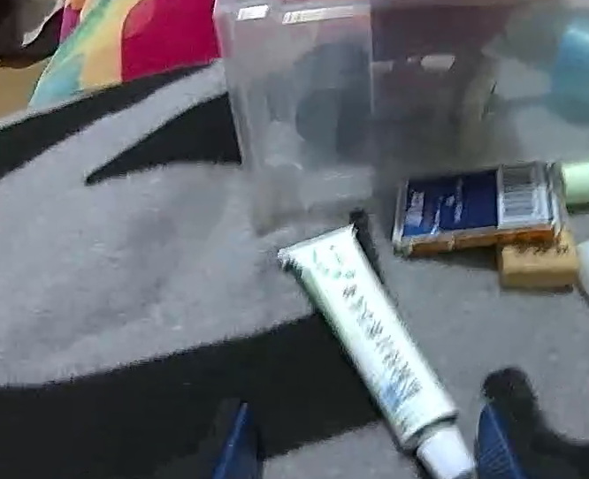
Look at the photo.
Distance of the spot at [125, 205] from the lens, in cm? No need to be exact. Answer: 18 cm.
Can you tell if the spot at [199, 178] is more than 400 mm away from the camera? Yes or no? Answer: No.
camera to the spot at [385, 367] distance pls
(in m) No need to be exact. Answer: 0.13 m.
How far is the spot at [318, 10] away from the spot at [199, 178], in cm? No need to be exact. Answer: 8 cm.
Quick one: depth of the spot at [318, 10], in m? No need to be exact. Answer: 0.13 m.
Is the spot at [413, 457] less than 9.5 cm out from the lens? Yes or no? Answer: No.
